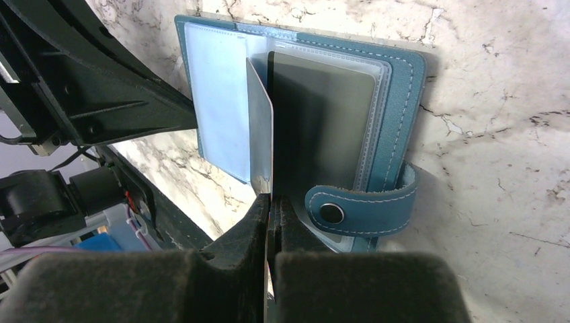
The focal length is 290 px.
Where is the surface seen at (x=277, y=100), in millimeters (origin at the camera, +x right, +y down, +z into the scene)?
(-5, -30, 138)

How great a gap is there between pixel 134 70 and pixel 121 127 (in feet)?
0.136

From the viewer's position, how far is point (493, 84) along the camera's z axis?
0.089m

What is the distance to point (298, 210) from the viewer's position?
0.155 meters

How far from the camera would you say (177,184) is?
0.306 meters

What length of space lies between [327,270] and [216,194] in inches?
8.98

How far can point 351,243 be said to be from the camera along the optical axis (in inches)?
5.55

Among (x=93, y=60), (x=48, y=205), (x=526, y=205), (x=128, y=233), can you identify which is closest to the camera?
(x=526, y=205)

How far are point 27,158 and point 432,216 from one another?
29.81 inches

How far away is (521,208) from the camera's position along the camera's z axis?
0.096m

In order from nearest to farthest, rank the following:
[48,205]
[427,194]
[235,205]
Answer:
1. [427,194]
2. [235,205]
3. [48,205]

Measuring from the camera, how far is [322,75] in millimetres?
118

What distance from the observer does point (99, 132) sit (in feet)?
0.663

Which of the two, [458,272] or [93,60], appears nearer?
[458,272]

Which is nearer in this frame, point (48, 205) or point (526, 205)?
point (526, 205)

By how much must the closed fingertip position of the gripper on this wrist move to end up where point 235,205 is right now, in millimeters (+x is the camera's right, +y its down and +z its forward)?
(-35, 15, 85)

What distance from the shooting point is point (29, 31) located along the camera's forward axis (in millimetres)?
159

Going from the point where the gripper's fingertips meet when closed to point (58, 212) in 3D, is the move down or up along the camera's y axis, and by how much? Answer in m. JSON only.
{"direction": "down", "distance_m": 0.043}

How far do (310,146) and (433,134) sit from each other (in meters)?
0.052

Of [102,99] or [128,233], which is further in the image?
[128,233]

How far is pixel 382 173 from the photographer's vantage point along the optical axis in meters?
0.117

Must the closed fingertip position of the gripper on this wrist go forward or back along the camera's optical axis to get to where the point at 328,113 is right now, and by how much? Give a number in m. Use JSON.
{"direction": "back", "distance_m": 0.027}

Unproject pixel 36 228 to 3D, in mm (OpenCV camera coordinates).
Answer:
(-306, 79, 352)

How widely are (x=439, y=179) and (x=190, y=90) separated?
169 millimetres

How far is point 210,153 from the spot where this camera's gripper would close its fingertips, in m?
0.080

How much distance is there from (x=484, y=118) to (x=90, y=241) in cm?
90.4

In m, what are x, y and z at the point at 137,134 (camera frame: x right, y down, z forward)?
(-0.105, -0.020, 0.203)
